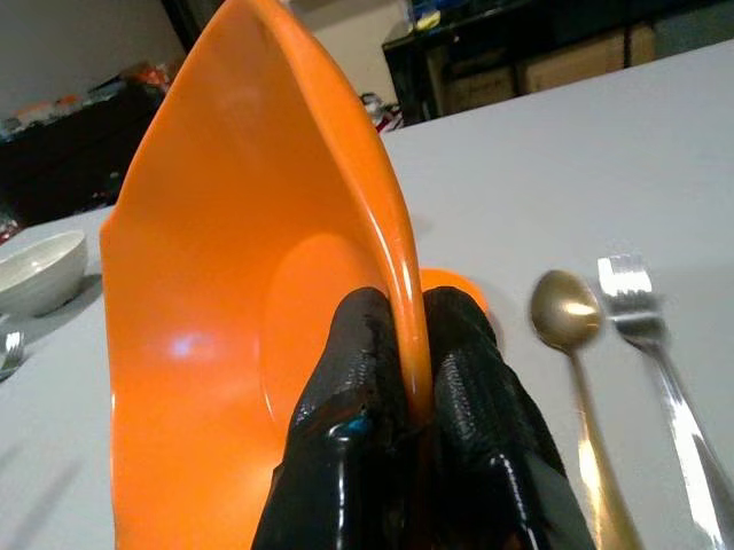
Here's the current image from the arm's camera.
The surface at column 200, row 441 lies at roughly 195 mm from the camera.
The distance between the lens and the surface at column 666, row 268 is 303 mm.
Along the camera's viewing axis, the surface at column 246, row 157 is 157 mm out.
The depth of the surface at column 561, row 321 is 286 mm.
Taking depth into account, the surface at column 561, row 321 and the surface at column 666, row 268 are 85 mm apart.
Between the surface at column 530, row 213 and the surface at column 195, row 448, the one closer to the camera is the surface at column 195, row 448.
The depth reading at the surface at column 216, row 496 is 184 mm.
